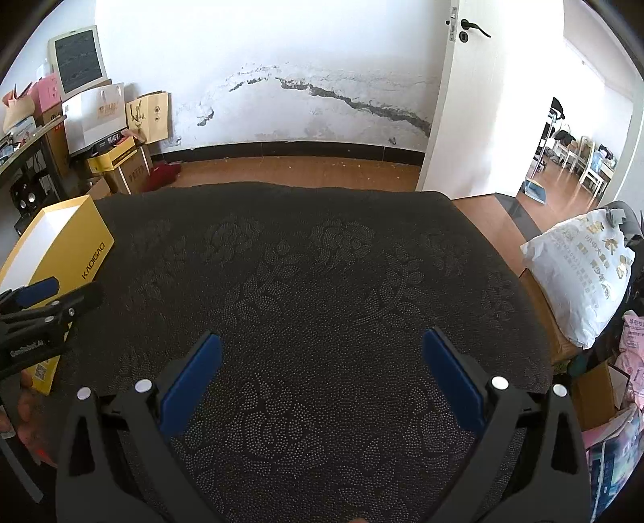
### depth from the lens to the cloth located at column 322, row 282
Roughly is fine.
30 centimetres.

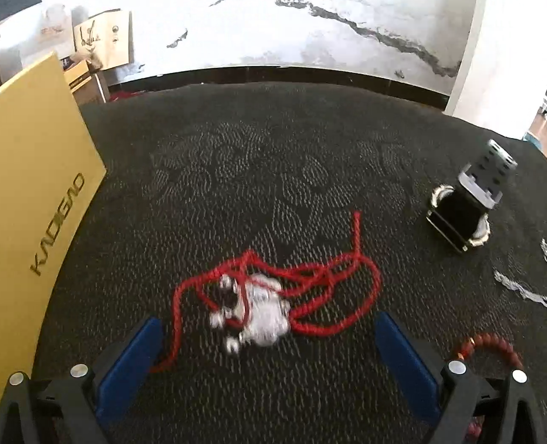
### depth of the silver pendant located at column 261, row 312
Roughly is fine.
11 centimetres.

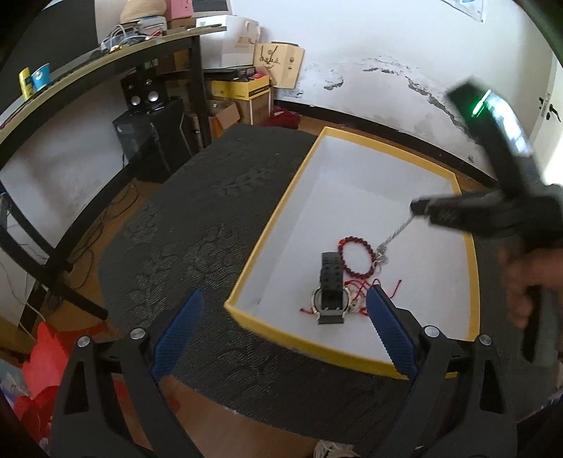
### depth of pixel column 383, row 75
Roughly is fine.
108 centimetres.

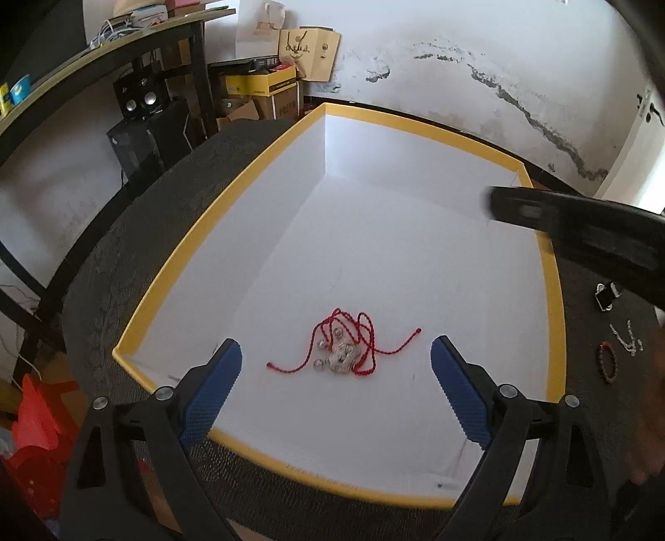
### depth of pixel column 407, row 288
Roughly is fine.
24 centimetres.

